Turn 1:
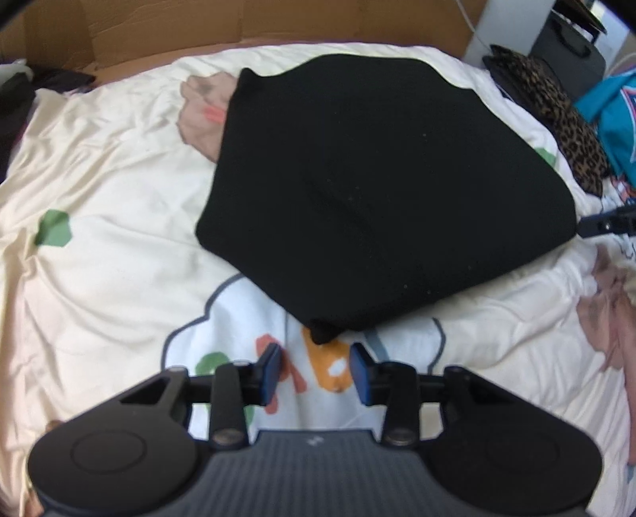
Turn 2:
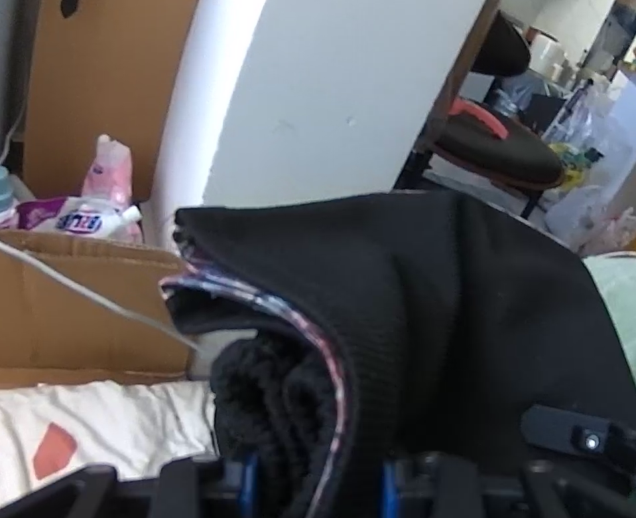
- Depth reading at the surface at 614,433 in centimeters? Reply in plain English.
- Looks like 15.0 cm.
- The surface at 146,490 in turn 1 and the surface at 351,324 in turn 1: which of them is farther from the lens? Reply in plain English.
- The surface at 351,324 in turn 1 is the more distant one.
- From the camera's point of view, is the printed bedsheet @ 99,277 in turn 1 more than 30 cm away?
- No.
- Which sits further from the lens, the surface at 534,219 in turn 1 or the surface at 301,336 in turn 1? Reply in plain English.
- It would be the surface at 534,219 in turn 1.
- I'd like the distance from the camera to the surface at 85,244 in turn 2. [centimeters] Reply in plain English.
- Approximately 52.0 cm.
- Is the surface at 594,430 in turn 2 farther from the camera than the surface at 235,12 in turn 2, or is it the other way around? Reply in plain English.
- The surface at 235,12 in turn 2, by depth.
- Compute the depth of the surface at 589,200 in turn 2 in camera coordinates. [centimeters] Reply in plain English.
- Approximately 169.8 cm.
